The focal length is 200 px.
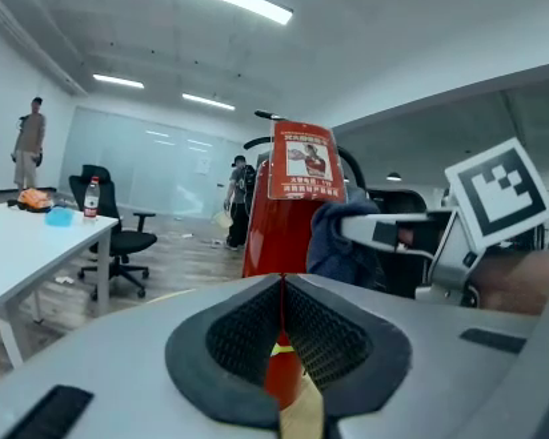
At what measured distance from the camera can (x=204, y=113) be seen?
16.545ft

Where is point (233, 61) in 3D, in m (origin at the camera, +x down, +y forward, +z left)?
(-3.398, 3.506, 0.937)

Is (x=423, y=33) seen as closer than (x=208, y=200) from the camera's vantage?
Yes

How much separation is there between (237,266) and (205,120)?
440.1 centimetres

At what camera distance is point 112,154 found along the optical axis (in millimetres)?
4305

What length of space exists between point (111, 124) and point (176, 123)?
1.827 metres

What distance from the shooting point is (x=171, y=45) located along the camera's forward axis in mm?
3019

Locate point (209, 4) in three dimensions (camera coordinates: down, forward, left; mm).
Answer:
(-3210, 1927, 1058)

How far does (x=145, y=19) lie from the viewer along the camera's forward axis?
2.165m

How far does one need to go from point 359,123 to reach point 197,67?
4.095 metres

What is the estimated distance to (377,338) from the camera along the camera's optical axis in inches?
2.84

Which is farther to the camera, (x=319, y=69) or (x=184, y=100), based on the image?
(x=184, y=100)

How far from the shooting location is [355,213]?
0.208 m

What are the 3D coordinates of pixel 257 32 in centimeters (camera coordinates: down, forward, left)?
(-315.0, 251.0, 32.1)

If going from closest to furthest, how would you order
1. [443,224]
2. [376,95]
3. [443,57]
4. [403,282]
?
[443,224] < [403,282] < [443,57] < [376,95]

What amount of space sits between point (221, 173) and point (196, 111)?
196.0 centimetres

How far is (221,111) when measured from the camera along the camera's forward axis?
5.189 meters

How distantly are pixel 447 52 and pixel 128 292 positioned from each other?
3638 millimetres

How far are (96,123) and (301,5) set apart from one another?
567.7 centimetres

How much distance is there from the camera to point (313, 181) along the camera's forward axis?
0.733 feet

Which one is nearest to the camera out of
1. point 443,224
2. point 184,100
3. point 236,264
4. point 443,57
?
point 443,224

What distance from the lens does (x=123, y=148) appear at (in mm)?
4390
